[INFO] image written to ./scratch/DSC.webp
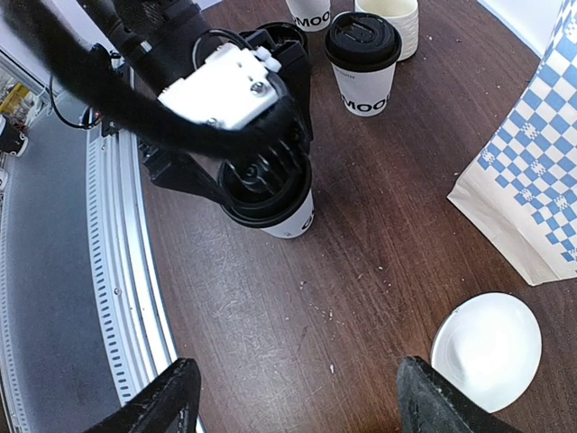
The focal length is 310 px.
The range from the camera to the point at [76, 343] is 38.0 centimetres.
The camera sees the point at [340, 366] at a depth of 30.5 centimetres.
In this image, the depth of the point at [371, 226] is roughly 34.6 centimetres.
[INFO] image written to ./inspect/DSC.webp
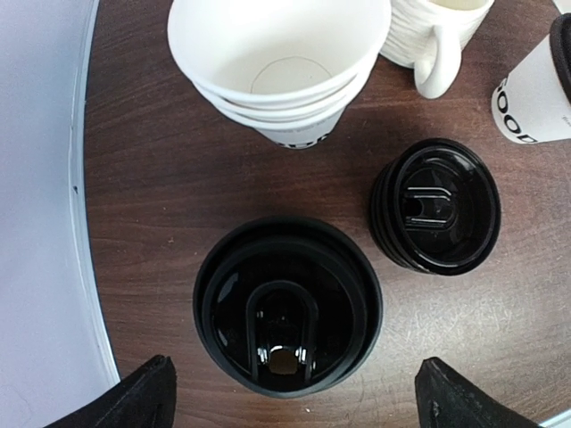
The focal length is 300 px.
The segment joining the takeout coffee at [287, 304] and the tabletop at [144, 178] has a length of 20.0 centimetres.
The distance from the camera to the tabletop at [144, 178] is 25.1 centimetres.
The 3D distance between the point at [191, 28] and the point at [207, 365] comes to 26.4 centimetres.
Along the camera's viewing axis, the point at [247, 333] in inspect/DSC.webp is 12.1 centimetres out.
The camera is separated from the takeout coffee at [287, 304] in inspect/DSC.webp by 12.2 centimetres.
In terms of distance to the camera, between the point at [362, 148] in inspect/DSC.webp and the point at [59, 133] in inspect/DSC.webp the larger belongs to the point at [59, 133] in inspect/DSC.webp.
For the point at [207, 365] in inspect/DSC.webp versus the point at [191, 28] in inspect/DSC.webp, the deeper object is the point at [207, 365] in inspect/DSC.webp.
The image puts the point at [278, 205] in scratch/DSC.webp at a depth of 25.1 centimetres.
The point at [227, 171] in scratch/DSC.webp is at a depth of 26.0 centimetres.
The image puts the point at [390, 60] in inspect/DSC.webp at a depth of 22.8 centimetres.
